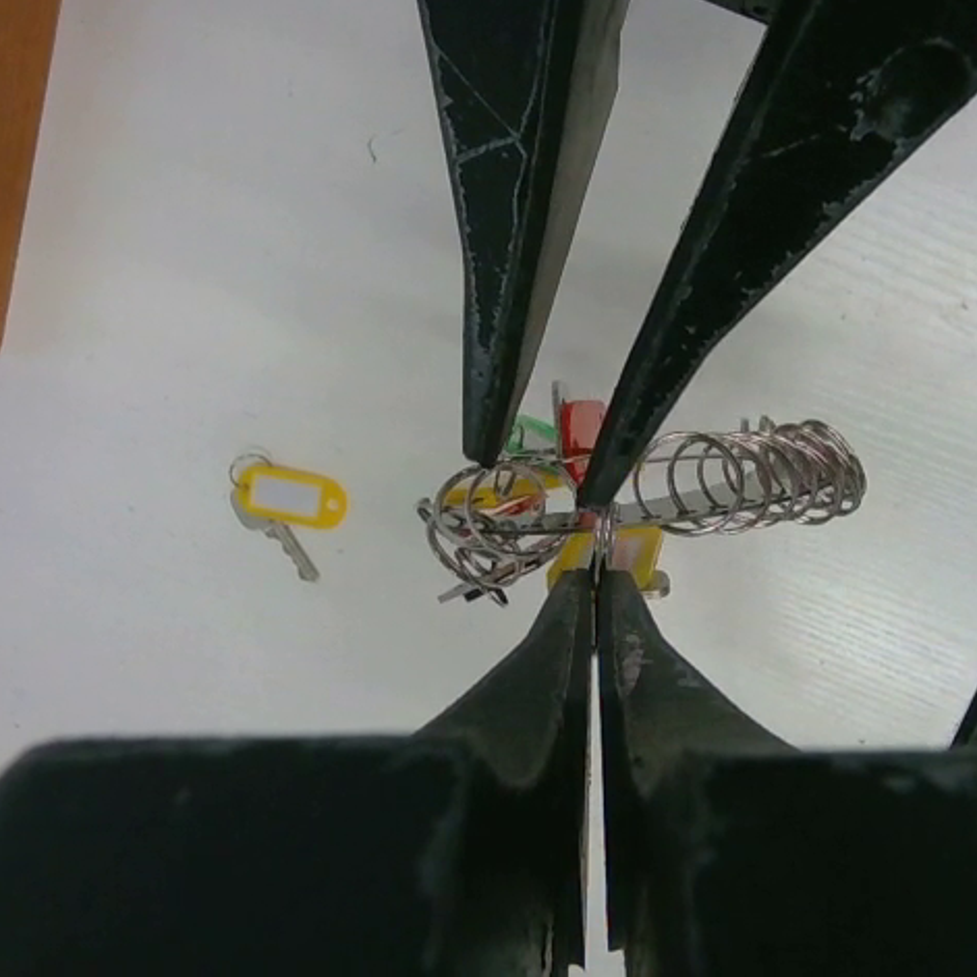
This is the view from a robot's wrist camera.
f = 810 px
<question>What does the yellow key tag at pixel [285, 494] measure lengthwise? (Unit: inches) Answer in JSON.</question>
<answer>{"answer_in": 1.9}</answer>
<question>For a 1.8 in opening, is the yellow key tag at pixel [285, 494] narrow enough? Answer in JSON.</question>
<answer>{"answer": true}</answer>
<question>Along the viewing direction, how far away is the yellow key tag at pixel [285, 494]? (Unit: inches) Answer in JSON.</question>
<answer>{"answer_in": 13.6}</answer>
